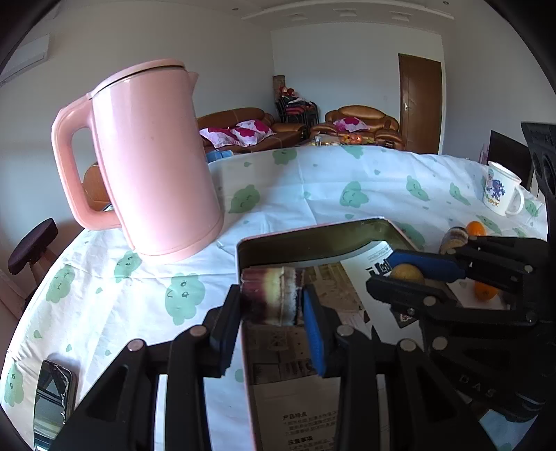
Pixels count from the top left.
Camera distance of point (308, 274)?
7.9 inches.
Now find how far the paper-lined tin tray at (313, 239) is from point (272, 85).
183.3 inches.
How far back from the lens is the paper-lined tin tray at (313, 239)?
7.8 inches.
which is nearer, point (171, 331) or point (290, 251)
Point (171, 331).
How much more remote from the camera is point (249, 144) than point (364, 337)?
90.8 inches.
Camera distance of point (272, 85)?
141.8 inches.
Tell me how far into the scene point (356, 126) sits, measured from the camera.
111.5 inches.
